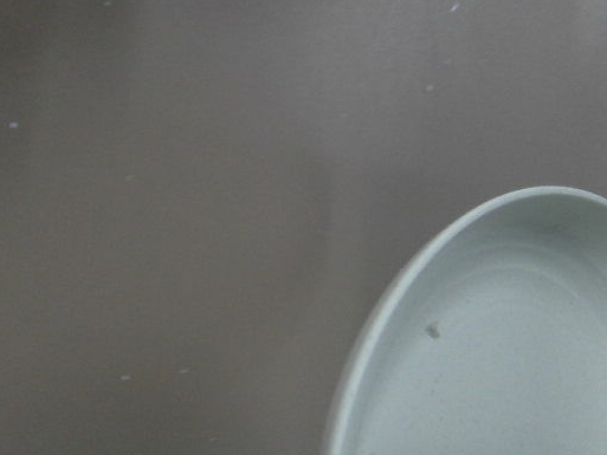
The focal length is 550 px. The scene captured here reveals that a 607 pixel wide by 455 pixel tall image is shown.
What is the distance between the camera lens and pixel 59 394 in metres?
0.244

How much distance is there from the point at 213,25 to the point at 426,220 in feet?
0.542

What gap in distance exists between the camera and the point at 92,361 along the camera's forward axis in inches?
9.87

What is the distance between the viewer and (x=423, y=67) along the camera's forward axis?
0.341 m

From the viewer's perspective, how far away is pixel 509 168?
37.1cm

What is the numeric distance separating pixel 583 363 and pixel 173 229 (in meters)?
0.192

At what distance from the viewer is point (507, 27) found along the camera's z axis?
373mm

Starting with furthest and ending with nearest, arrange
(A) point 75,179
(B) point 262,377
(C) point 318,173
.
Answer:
(C) point 318,173
(B) point 262,377
(A) point 75,179

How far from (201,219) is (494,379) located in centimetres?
15.4

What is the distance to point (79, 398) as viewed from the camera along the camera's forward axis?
24.8 cm

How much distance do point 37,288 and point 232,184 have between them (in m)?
0.107

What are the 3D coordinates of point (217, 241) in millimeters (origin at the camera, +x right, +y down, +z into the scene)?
(-45, 7, 282)

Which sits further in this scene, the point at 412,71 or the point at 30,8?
the point at 412,71

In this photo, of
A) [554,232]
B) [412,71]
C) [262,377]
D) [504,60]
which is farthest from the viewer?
[504,60]

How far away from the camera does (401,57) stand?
33.4cm

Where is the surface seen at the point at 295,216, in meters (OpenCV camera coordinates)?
(-0.005, -0.006, 0.304)

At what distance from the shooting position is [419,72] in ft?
1.116

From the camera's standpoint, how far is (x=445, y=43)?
1.142ft

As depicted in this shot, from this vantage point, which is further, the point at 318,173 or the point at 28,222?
the point at 318,173

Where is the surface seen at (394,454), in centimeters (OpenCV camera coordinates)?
(3.1, 7.8, 19.0)

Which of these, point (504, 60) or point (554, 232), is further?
point (504, 60)

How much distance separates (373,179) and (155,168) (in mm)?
128

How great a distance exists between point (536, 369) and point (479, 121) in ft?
0.620
